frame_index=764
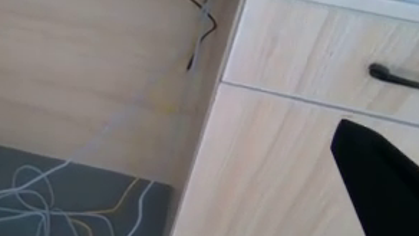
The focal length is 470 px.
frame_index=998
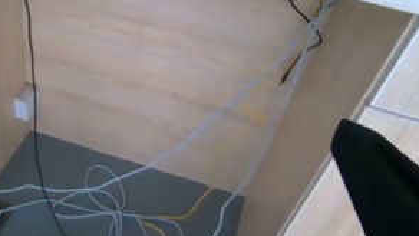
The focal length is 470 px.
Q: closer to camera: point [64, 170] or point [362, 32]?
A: Point [362, 32]
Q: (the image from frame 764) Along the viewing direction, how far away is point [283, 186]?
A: 756 millimeters
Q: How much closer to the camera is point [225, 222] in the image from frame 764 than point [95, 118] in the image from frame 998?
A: 568 millimeters
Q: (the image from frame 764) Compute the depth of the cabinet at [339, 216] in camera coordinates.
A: 790 millimeters
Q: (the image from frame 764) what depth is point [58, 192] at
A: 1366 millimeters
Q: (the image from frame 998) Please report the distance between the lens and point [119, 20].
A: 1171 millimeters
